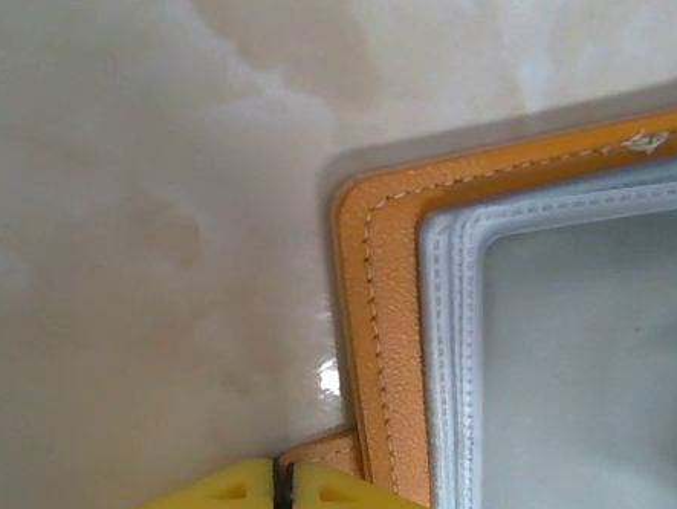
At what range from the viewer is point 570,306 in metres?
0.093

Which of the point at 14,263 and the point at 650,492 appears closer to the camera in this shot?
the point at 14,263

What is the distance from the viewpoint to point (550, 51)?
0.083 m

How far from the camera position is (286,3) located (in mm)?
69

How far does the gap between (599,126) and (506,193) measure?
1.7 cm

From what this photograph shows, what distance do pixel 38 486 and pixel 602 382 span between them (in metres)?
0.088

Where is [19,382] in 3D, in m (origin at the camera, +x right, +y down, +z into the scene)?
(-0.041, 0.017, 0.073)

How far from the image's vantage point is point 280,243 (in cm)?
8.0

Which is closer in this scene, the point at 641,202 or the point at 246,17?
the point at 246,17

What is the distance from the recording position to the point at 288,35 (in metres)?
0.070

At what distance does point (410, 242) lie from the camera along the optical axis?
83 mm

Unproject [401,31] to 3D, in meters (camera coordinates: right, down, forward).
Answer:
(0.007, -0.027, 0.075)

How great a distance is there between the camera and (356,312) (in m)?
0.084

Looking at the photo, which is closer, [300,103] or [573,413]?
[300,103]

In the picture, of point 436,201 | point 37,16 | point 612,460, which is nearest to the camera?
point 37,16

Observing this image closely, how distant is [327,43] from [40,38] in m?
0.032

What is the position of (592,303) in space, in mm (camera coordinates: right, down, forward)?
(38, 7, 94)

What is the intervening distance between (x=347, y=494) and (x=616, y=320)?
5.0 cm

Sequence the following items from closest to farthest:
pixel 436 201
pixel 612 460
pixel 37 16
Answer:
1. pixel 37 16
2. pixel 436 201
3. pixel 612 460

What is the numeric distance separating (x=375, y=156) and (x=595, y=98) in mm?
34

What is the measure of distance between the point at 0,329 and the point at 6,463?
0.021 meters

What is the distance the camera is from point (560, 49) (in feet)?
0.274

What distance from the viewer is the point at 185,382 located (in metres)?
0.082
